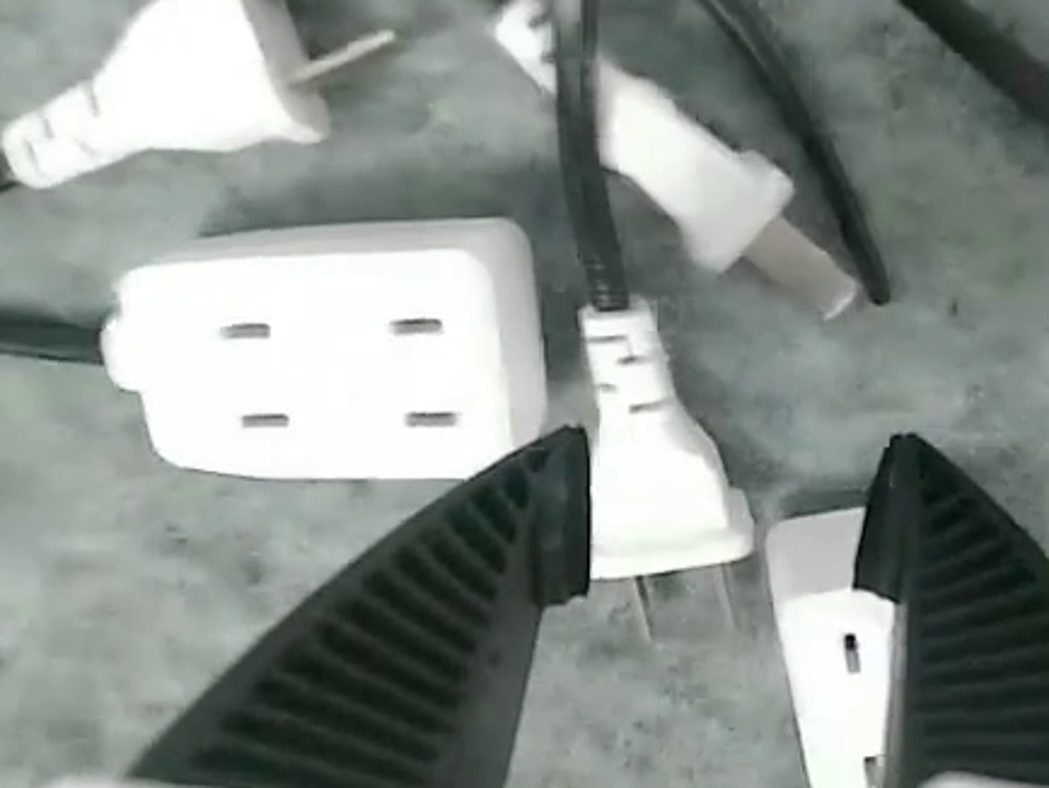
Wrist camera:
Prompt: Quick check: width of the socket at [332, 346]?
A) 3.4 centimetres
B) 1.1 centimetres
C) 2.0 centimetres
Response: A) 3.4 centimetres

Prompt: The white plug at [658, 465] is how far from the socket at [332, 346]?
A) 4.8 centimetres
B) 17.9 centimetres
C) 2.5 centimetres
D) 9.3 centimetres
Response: A) 4.8 centimetres

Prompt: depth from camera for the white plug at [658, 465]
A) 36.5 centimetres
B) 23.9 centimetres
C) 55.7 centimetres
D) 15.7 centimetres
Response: D) 15.7 centimetres

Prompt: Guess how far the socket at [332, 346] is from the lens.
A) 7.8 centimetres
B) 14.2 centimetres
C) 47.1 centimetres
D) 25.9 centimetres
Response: B) 14.2 centimetres

